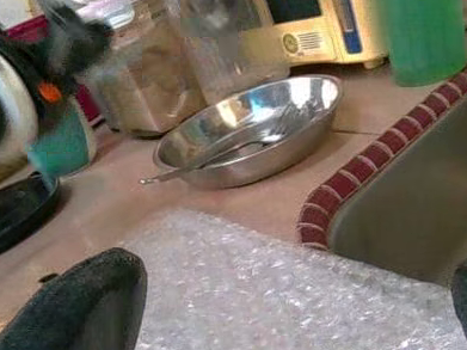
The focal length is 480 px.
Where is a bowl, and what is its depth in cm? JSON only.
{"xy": [293, 109], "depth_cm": 41.1}
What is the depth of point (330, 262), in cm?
21.2
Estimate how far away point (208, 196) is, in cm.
36.4
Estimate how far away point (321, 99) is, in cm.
38.1
